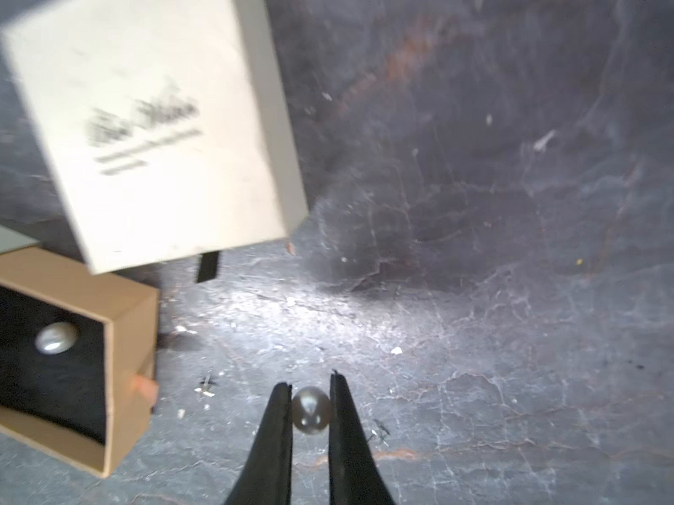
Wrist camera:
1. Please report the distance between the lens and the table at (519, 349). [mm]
130
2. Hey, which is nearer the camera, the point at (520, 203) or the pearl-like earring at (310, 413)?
pearl-like earring at (310, 413)
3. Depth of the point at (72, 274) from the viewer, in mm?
125
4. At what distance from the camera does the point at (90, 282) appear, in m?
0.123
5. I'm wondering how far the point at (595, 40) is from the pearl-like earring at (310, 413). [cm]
14.2
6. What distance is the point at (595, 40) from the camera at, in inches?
3.9
